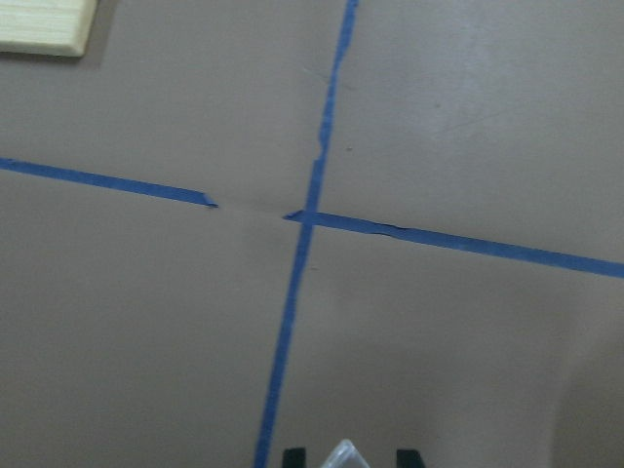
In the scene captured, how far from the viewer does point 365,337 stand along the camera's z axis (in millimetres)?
321

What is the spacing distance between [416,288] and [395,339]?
40 millimetres

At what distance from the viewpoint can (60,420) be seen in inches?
13.48

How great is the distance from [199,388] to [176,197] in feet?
0.484

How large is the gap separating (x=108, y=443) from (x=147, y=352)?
0.234ft

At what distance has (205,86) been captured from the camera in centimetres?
37.1

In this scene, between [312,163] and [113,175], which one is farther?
[113,175]

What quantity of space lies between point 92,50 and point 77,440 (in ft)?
1.053

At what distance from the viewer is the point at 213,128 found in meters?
0.364

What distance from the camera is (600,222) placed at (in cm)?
31.1

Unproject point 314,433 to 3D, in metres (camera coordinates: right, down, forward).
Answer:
(0.001, 0.140, 0.315)

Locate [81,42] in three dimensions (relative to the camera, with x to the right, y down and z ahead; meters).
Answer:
(-0.199, -0.163, 0.386)

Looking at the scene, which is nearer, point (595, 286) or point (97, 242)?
point (595, 286)

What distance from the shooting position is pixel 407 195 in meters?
0.333

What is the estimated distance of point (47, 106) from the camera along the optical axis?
390 mm

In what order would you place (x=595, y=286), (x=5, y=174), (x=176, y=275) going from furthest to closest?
(x=5, y=174) → (x=176, y=275) → (x=595, y=286)

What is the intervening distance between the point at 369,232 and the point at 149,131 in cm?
19.9

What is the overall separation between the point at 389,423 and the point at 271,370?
0.294 ft

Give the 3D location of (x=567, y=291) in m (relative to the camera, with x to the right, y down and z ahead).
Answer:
(0.173, 0.040, 0.307)

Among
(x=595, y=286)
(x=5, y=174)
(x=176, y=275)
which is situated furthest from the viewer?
(x=5, y=174)

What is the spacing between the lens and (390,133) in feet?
1.124

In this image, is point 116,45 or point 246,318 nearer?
point 246,318

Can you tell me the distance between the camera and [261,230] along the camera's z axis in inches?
13.55
